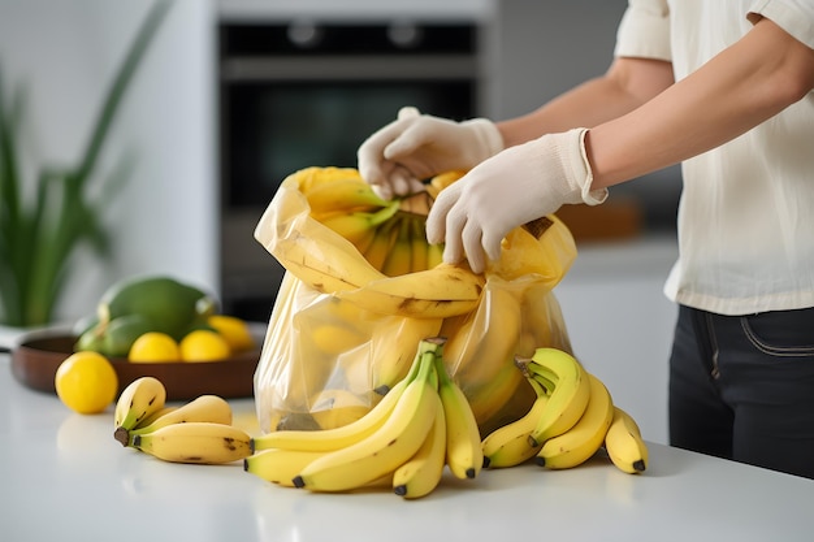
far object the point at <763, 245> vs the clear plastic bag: point at <763, 245>
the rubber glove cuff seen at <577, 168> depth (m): 1.76
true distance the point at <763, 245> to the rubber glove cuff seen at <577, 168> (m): 0.32
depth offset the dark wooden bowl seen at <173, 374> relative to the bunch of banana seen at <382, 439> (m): 0.44
